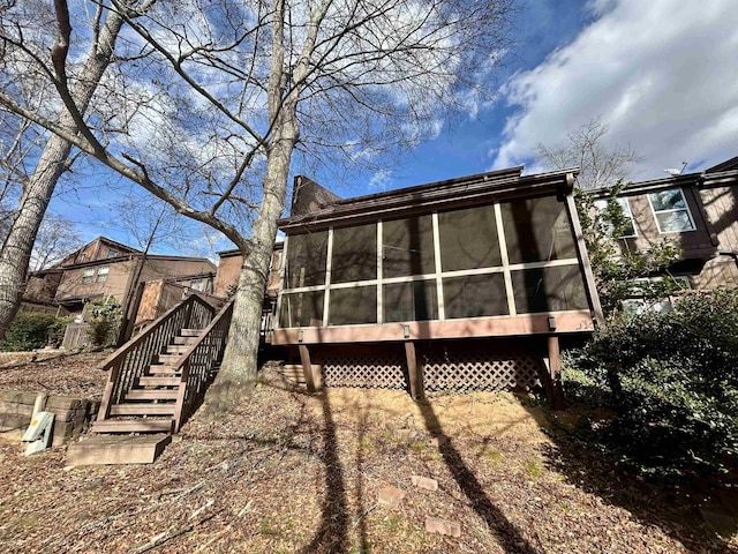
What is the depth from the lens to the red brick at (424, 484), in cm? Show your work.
Opposite edges: (411, 479), (438, 486)
True span across the view ≈ 30.6 cm
Span in pixels = √((438 - 411)² + (486 - 479)²) = 28 px
Focal length ≈ 300 px
Depth = focal length × true span / span in pixels = 300 × 30.6 / 28 = 327.9 cm
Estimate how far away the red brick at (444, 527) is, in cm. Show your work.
Opposite edges: (424, 523), (460, 530)
True span across the view ≈ 31.8 cm
Span in pixels = √((460 - 424)² + (530 - 523)²) = 37 px
Depth = focal length × true span / span in pixels = 300 × 31.8 / 37 = 257.8 cm
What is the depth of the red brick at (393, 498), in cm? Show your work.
Opposite edges: (377, 496), (405, 496)
True span across the view ≈ 28.1 cm
Span in pixels = 405 - 377 = 28 px
Depth = focal length × true span / span in pixels = 300 × 28.1 / 28 = 301.1 cm
